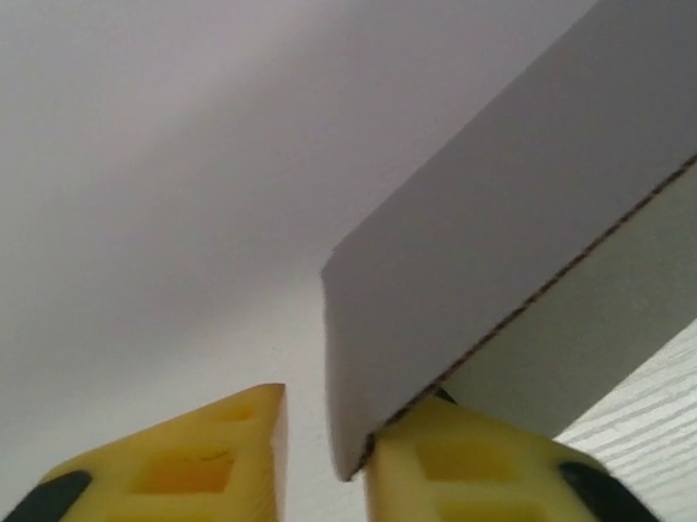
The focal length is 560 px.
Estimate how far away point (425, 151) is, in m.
0.20
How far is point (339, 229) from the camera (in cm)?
20.4
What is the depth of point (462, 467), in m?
0.07
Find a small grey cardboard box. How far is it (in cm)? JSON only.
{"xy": [560, 298], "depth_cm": 18.4}
